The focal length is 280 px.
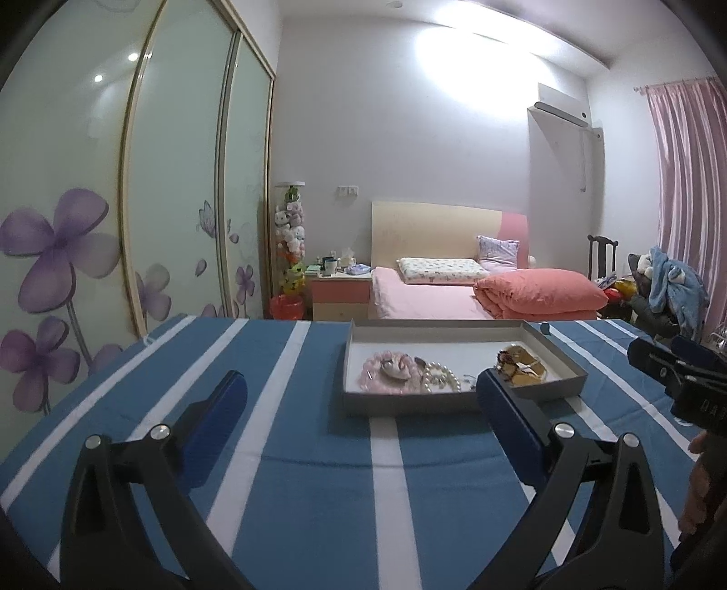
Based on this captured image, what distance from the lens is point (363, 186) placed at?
2170mm

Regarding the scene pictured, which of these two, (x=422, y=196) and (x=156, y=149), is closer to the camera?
(x=156, y=149)

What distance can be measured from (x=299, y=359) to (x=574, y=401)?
0.39 meters

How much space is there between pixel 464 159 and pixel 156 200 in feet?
7.45

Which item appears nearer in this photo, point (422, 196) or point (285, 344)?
point (285, 344)

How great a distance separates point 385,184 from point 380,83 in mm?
962

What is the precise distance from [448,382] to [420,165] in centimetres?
218.5

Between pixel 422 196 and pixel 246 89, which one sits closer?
pixel 246 89

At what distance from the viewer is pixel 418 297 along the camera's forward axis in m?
1.65

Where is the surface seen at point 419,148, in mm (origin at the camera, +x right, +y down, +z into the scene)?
(472, -1242, 2080)

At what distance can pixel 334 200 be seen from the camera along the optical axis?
219.3cm

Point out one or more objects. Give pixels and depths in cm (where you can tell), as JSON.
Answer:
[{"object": "shallow grey tray", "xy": [408, 400], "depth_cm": 27.0}, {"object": "pink bead bracelet", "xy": [377, 374]}, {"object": "white pearl bracelet", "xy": [442, 379]}]

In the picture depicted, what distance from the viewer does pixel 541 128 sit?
6.530 ft

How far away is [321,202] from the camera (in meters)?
2.19

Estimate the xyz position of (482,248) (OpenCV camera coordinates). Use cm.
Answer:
(100.1, -39.9, 217.1)

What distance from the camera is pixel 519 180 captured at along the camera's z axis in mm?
2152

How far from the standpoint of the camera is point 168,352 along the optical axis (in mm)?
377

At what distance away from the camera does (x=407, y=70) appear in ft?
6.10
